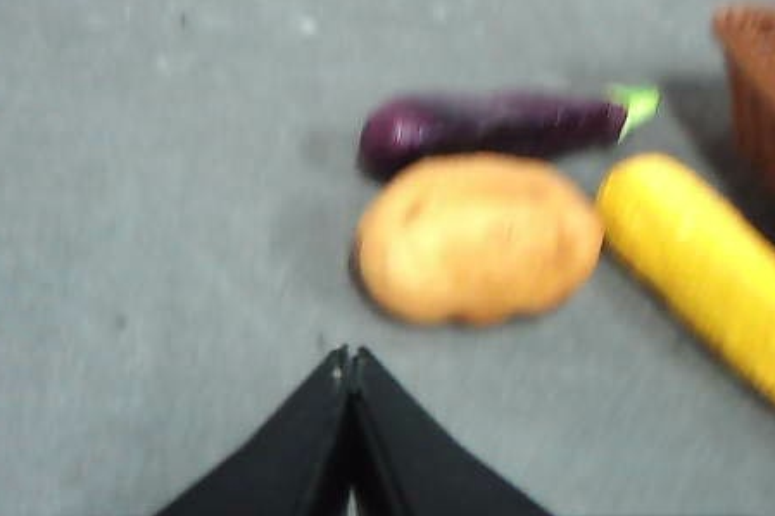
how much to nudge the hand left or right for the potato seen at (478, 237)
From here, 4.5 cm to the right.
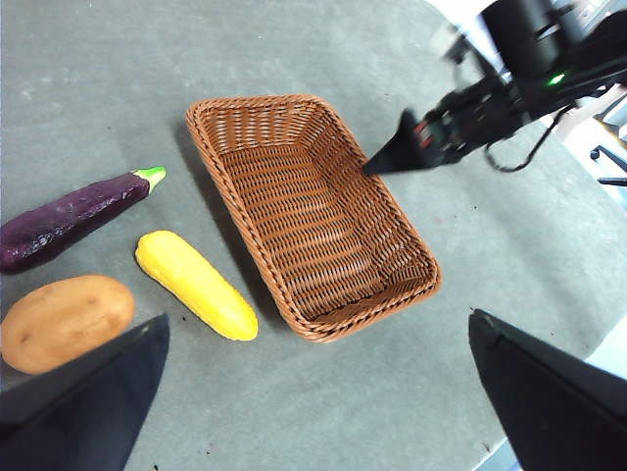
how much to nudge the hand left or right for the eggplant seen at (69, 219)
From here, 21.6 cm to the left.
